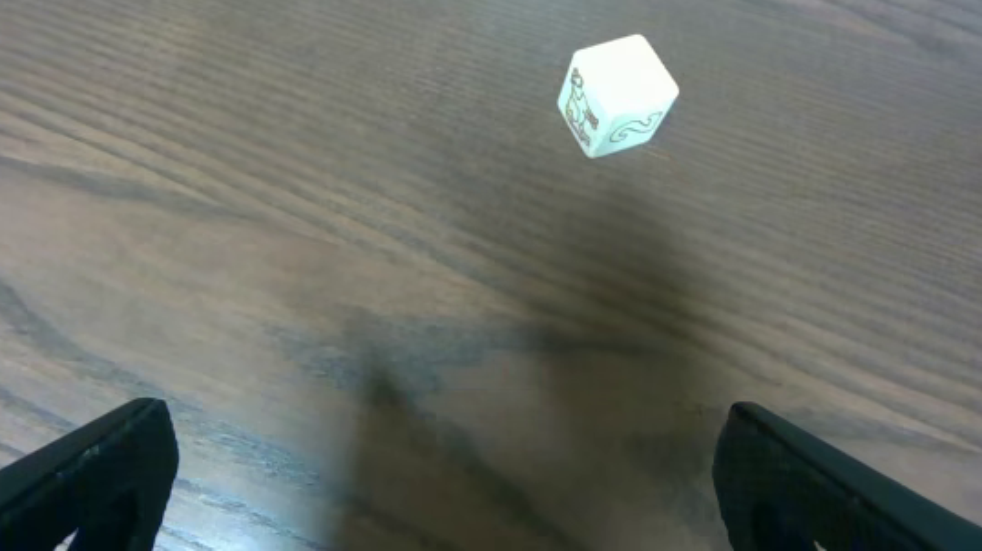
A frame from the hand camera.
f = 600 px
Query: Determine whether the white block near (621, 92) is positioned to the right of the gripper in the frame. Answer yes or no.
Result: Yes
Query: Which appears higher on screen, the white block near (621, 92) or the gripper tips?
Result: The white block near (621, 92)
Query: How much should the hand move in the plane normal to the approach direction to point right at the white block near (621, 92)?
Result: 64 mm to the right / 22 mm up
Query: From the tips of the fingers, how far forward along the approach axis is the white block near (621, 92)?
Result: Roughly 136 mm
